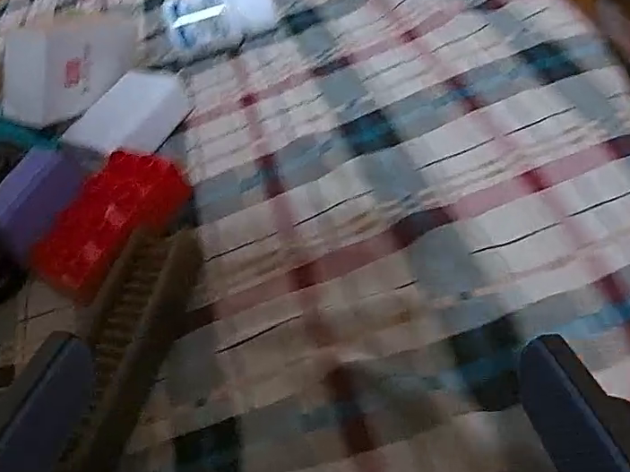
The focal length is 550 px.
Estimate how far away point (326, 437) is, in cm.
12.7
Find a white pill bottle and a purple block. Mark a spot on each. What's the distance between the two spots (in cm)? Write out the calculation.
White pill bottle: at (209, 20), depth ≈ 26.7 cm
Purple block: at (45, 182), depth ≈ 18.9 cm
Offset in the image plane ≈ 9.5 cm
Depth offset = 26.7 − 18.9 = 7.8 cm
Total distance = √(offset in the image plane² + depth offset²) = √(9.5² + 7.8²) = 12.3 cm
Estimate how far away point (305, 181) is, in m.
0.20
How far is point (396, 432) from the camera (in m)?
0.12
